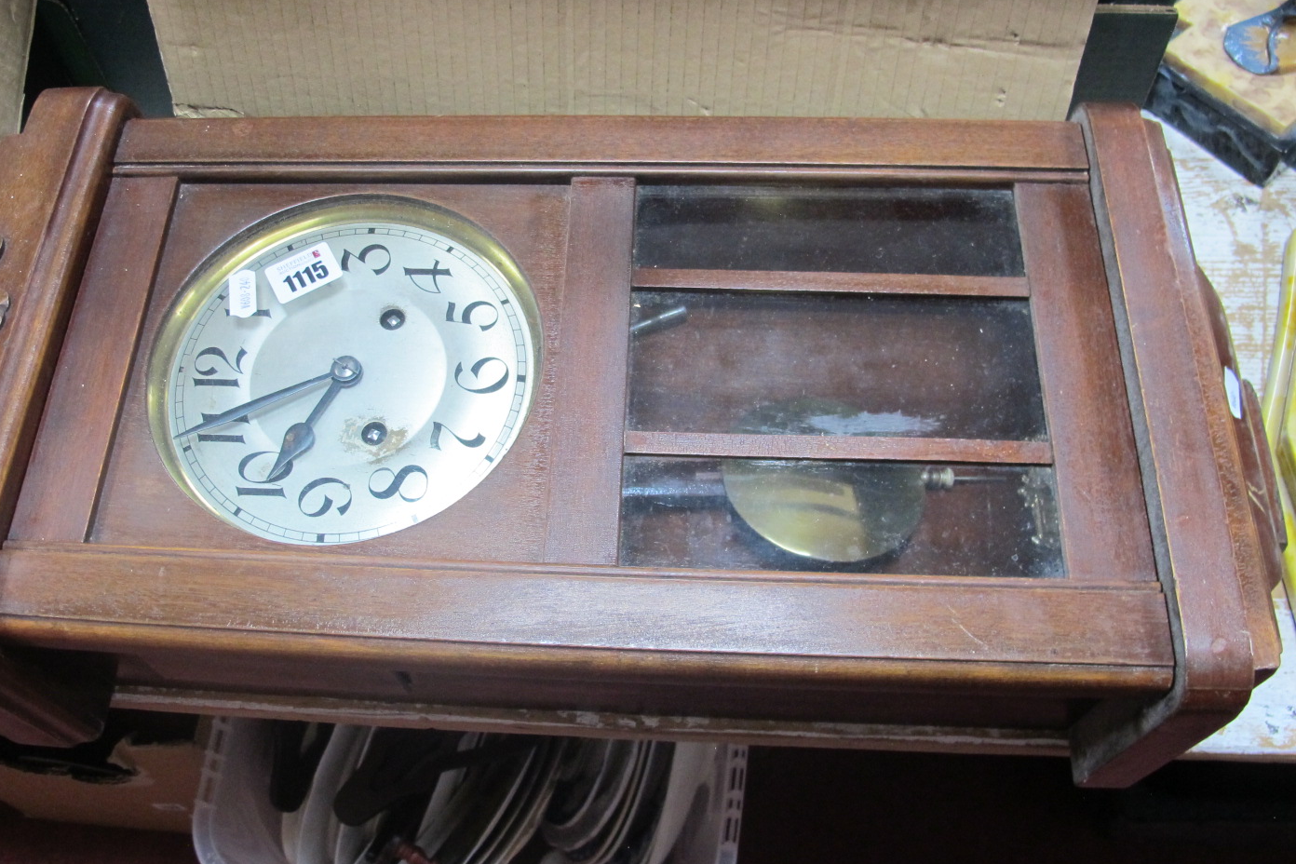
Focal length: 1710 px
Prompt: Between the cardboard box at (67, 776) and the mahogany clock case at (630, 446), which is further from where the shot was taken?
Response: cardboard box

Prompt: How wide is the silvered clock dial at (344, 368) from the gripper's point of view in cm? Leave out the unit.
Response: 21.5

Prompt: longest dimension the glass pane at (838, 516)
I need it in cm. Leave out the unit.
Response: 21.5

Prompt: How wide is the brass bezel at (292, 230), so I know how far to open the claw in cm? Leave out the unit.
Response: 19.8

